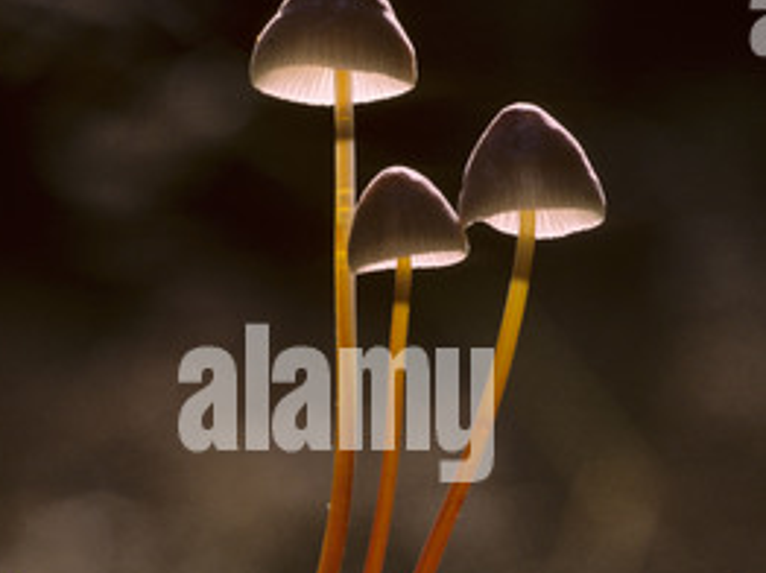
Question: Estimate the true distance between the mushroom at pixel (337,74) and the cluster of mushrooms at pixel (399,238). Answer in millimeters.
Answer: 25 mm or so.

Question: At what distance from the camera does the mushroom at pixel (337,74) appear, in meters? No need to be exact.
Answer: The camera is 0.19 m from the mushroom at pixel (337,74).

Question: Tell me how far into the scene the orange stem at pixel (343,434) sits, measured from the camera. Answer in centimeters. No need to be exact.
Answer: Depth: 18 cm.

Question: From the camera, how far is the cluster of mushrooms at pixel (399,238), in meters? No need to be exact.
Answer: Depth: 0.17 m.

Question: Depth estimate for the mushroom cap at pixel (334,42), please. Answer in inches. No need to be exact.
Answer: Roughly 7 in from the viewpoint.

